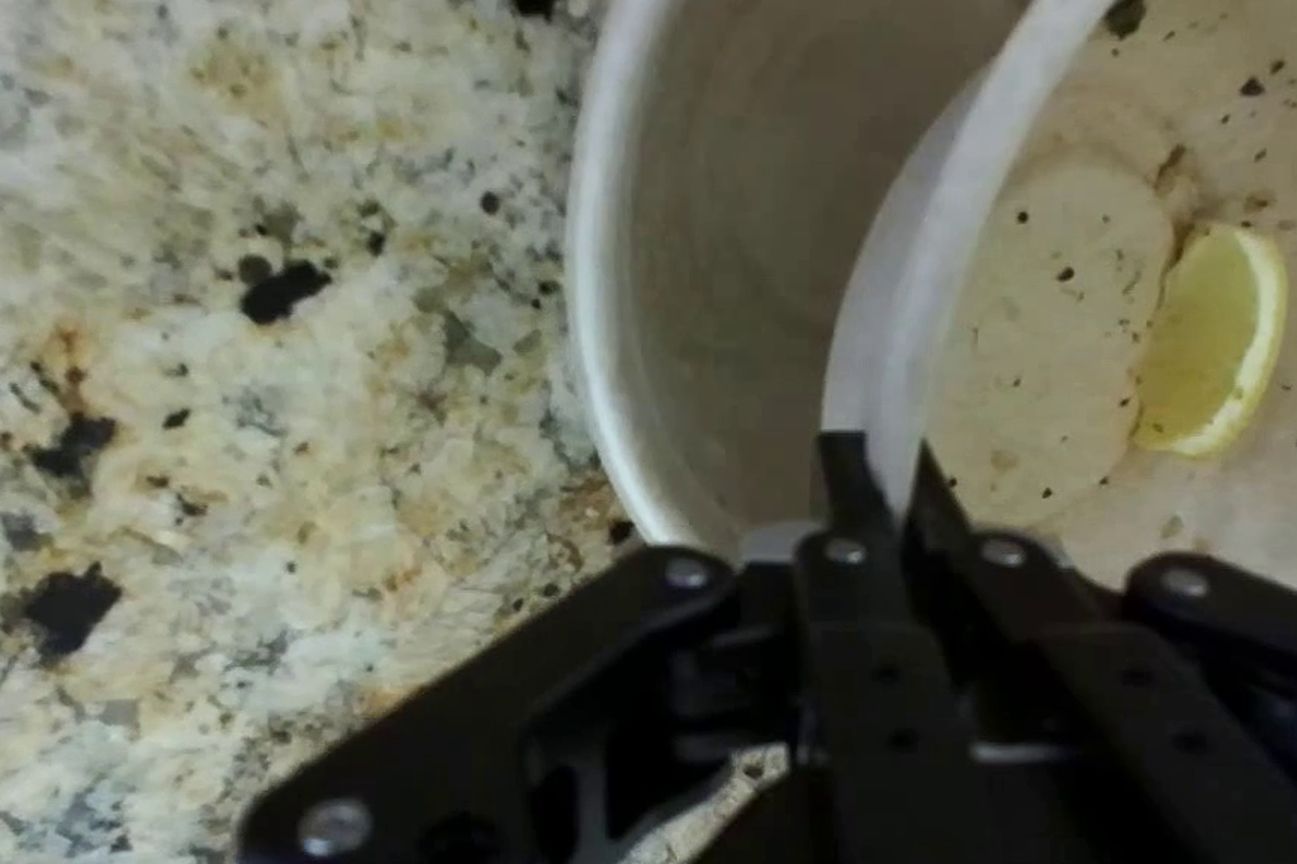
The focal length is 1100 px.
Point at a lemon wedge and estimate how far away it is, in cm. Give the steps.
Location: (1211, 339)
Edge pixels: (1179, 454), (1249, 229)
Apparent size = sqrt((1249 - 1179)^2 + (454 - 229)^2) = 236 px
True size: about 5.3 cm
Depth = focal length * true size / apparent size = 1100 * 5.3 / 236 = 24.7 cm
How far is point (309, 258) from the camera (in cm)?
22.1
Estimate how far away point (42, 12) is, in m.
0.187
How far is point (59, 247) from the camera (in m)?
0.200
